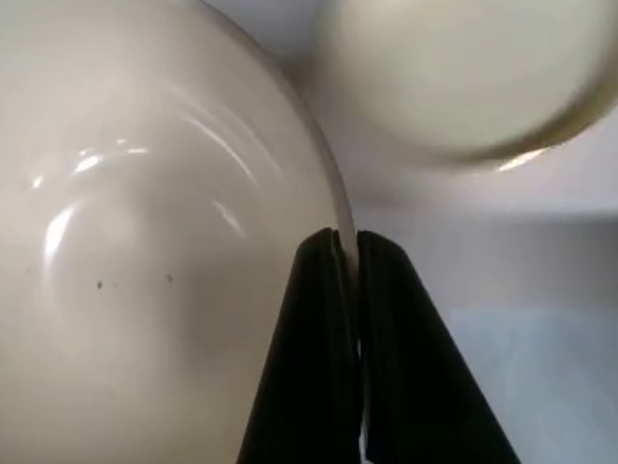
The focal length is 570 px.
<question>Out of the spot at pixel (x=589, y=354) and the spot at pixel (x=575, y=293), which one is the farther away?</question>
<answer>Of the spot at pixel (x=589, y=354) and the spot at pixel (x=575, y=293), the camera is farther from the spot at pixel (x=589, y=354).</answer>
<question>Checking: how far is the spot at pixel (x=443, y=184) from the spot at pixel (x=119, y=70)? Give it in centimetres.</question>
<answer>The direct distance between the spot at pixel (x=443, y=184) and the spot at pixel (x=119, y=70) works out to 17.4 centimeters.</answer>
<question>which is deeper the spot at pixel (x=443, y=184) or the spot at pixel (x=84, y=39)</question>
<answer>Looking at the spot at pixel (x=443, y=184) and the spot at pixel (x=84, y=39), the one further back is the spot at pixel (x=443, y=184).</answer>
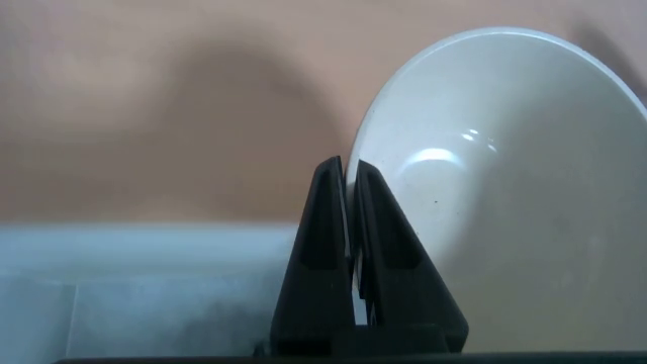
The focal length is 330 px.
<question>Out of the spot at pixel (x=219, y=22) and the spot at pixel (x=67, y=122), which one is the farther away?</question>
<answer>Of the spot at pixel (x=219, y=22) and the spot at pixel (x=67, y=122), the camera is farther from the spot at pixel (x=219, y=22).</answer>
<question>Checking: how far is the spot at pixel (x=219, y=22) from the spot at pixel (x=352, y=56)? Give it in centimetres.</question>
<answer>The direct distance between the spot at pixel (x=219, y=22) and the spot at pixel (x=352, y=56) works out to 11.5 centimeters.</answer>
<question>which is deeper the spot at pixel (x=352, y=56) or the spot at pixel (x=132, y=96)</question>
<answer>Looking at the spot at pixel (x=352, y=56) and the spot at pixel (x=132, y=96), the one further back is the spot at pixel (x=352, y=56).</answer>
